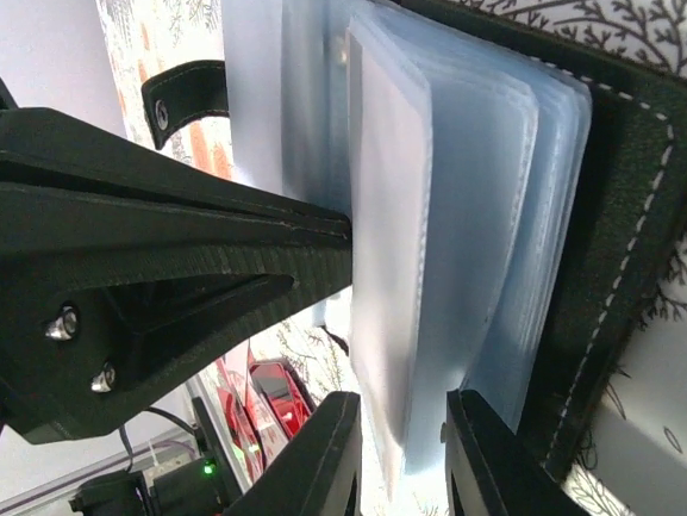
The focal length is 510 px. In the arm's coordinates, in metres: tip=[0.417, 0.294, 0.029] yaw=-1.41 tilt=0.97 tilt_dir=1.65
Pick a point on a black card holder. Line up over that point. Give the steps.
Black card holder: at (655, 125)
Spot straight below the gripper: (410, 416)
Error right in the image ≈ 0.030 m
Error up in the image ≈ 0.056 m
Image right, in the arm's axes = (cos(yaw), sin(yaw)) = (cos(-1.41), sin(-1.41)) = (0.160, -0.987)
Image up, in the arm's axes = (-sin(yaw), cos(yaw)) = (0.987, 0.160)
Move = error right × image right + error up × image up = 0.030 × (0.160, -0.987) + 0.056 × (0.987, 0.160) = (0.060, -0.021) m
Target = tip + move = (0.417, 0.294) + (0.060, -0.021) = (0.477, 0.273) m
Distance to move = √(0.060² + (-0.021)²) = 0.064 m
Lined up to begin with (within 0.02 m)? 0.064 ≥ 0.02, so no
